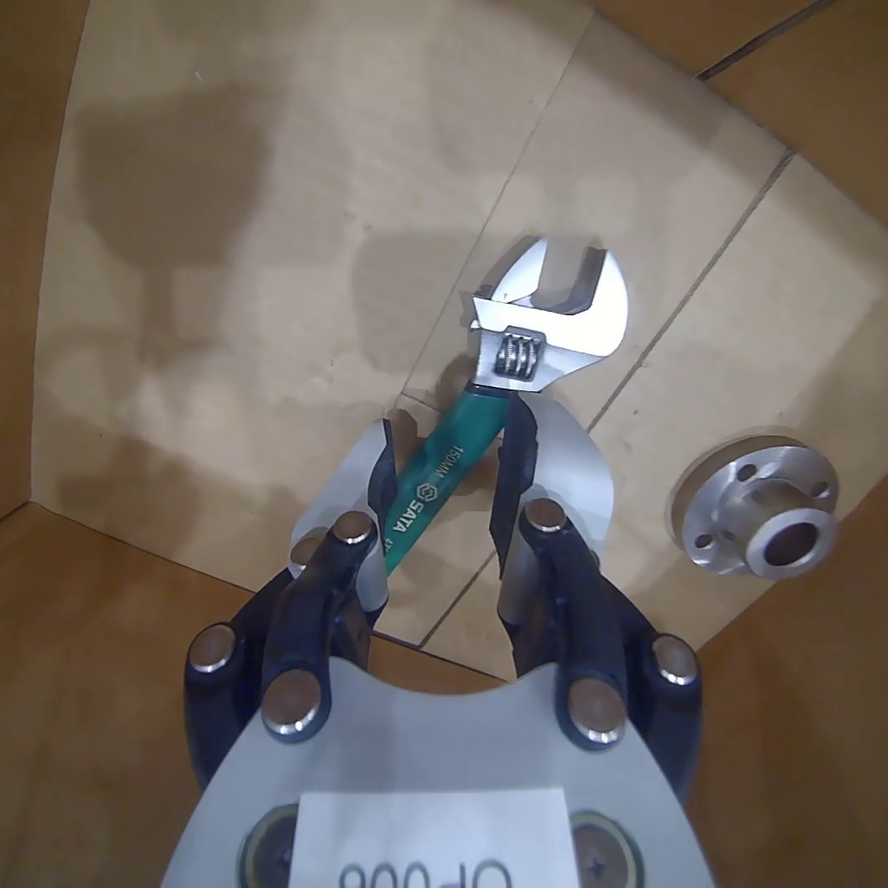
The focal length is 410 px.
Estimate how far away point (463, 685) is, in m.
0.178
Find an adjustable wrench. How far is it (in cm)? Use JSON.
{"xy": [547, 320], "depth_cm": 11.0}
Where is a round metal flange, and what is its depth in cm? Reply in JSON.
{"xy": [759, 513], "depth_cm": 12.3}
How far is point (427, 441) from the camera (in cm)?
13.0
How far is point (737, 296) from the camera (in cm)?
10.9
